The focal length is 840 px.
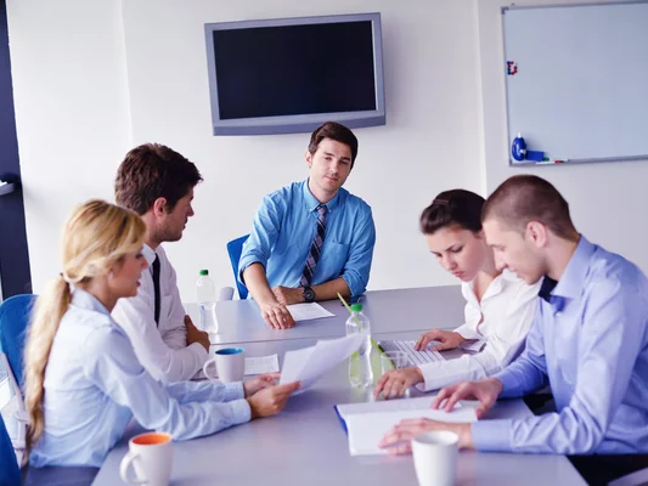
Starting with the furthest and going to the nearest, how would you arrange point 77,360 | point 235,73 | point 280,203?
1. point 235,73
2. point 280,203
3. point 77,360

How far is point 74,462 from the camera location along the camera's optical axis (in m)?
1.97

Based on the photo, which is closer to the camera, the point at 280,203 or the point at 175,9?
the point at 280,203

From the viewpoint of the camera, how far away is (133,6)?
5.10 meters

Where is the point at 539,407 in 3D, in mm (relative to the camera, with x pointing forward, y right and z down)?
(2340, 600, 459)

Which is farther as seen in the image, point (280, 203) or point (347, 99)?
point (347, 99)

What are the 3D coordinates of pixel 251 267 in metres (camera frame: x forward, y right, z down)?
(3.52, -0.31, 0.10)

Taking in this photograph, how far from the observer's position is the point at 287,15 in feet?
16.9

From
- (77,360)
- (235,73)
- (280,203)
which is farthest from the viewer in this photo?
(235,73)

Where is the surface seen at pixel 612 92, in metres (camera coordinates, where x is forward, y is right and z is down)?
(5.29, 1.81, -0.95)

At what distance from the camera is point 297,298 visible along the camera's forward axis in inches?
135

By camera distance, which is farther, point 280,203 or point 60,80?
point 60,80

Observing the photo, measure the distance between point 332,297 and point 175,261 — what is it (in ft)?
6.80

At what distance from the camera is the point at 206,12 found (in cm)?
515

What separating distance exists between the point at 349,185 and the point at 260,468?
12.0ft

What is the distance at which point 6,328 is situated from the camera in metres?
2.79

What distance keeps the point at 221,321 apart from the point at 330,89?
7.67 feet

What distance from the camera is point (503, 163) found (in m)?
5.28

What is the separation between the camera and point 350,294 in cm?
351

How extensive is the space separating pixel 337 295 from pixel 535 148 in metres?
2.35

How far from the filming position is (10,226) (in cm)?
531

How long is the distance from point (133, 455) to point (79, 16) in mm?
4186

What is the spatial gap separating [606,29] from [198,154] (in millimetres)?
2662
